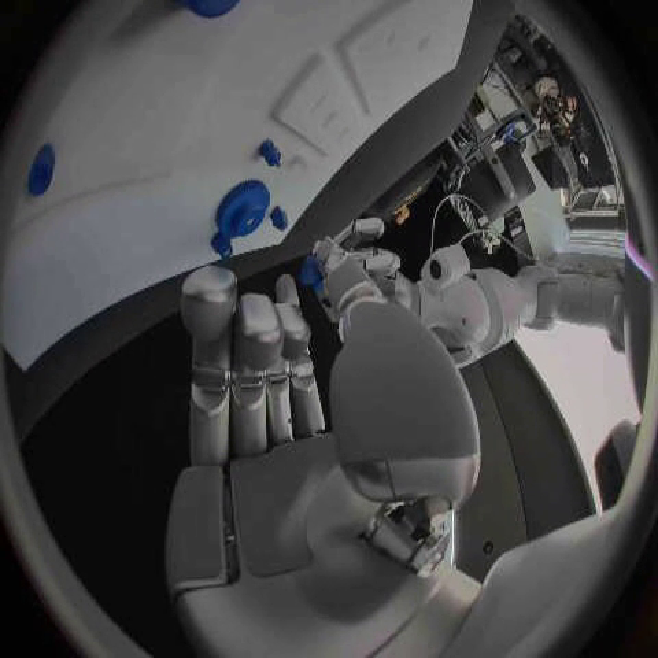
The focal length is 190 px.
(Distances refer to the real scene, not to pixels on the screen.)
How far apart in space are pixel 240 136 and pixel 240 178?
4.0cm

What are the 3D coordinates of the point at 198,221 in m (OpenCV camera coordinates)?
(-0.116, -0.080, 0.136)

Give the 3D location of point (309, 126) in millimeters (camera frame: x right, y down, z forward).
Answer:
(-13, -144, 125)

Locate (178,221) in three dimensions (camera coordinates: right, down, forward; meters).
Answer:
(-0.122, -0.073, 0.117)

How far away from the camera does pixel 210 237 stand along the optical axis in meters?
0.170

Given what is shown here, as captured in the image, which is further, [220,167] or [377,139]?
[377,139]

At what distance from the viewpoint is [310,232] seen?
43.1 centimetres

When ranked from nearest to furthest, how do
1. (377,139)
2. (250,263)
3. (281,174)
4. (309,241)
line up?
(281,174) → (377,139) → (250,263) → (309,241)

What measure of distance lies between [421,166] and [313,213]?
3.526 feet

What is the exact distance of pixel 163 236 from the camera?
0.375 ft

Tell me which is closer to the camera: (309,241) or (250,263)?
(250,263)

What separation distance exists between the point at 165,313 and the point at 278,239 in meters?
0.215

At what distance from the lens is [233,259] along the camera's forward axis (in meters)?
0.266

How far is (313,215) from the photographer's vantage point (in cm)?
35.4

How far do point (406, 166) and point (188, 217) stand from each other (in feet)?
1.864

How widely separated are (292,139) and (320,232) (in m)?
0.356

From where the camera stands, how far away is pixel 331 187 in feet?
0.959

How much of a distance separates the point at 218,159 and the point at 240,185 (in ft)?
0.126

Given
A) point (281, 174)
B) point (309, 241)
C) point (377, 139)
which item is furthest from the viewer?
point (309, 241)

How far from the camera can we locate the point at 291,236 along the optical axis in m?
0.367

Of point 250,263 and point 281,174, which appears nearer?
point 281,174

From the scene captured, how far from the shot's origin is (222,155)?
0.101m

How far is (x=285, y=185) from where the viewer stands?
0.193 metres
